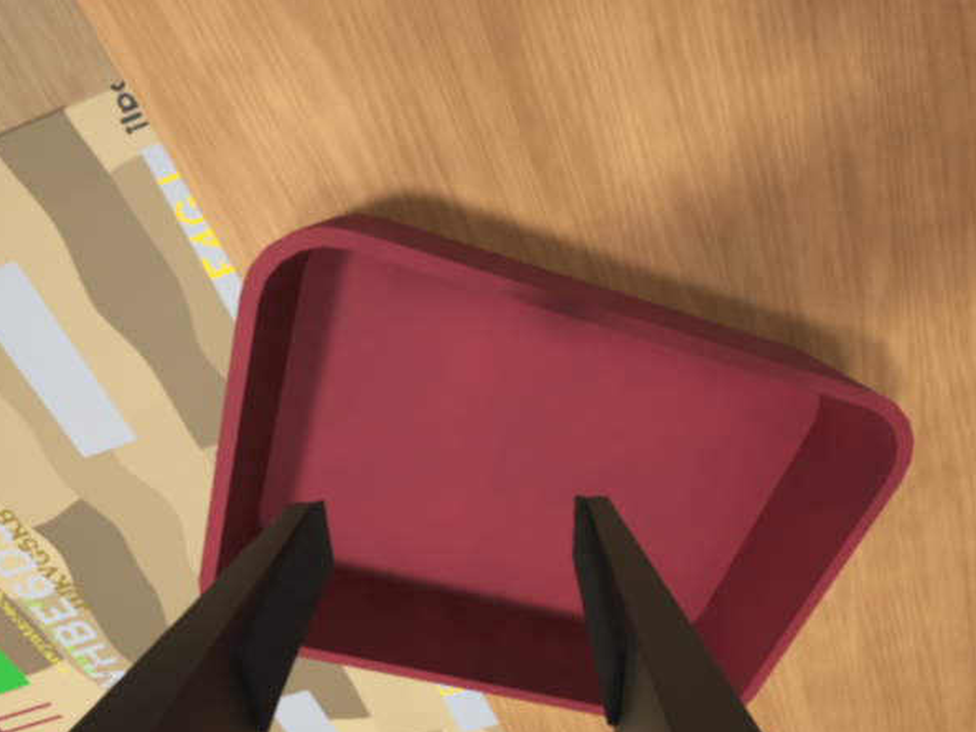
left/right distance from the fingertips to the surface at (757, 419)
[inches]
right: 5.5 inches
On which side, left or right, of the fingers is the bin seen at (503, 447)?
right
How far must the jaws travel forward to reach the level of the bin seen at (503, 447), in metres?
roughly 0.141 metres
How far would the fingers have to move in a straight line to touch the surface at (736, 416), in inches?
roughly 7.8 inches
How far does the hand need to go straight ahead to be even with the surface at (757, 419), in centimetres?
roughly 14.4 centimetres
